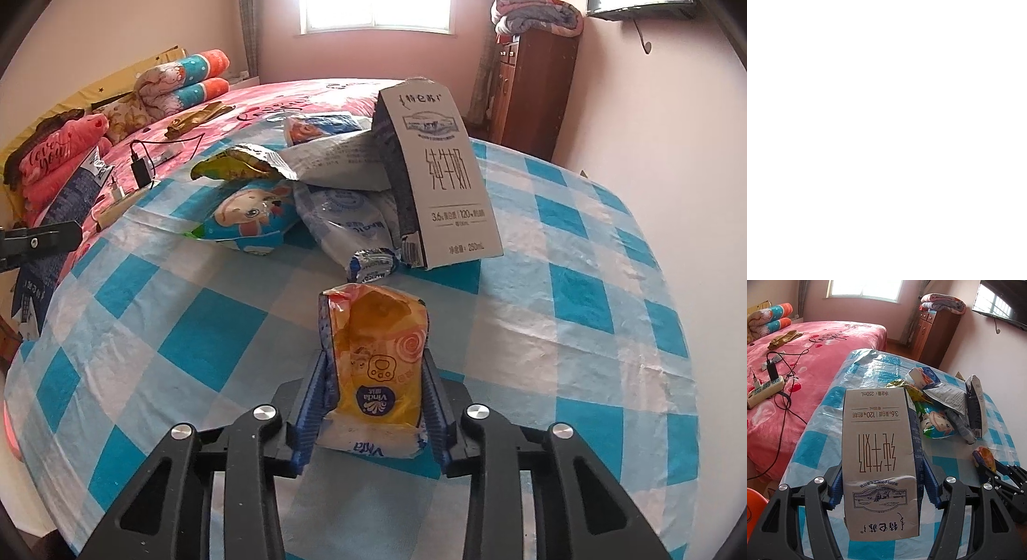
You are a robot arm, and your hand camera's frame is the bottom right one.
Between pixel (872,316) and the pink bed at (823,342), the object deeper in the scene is pixel (872,316).
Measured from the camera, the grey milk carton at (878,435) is ninety-seven millimetres away.
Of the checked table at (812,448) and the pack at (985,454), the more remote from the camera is the pack.
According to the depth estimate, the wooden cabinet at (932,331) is one thousand two hundred forty-three millimetres from the camera.
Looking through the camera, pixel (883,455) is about ninety-one millimetres away.
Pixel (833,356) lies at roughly five hundred forty-four millimetres from the camera.
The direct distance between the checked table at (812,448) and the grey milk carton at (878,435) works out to one hundred twenty-four millimetres.
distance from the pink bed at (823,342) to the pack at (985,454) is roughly nine hundred thirty-six millimetres
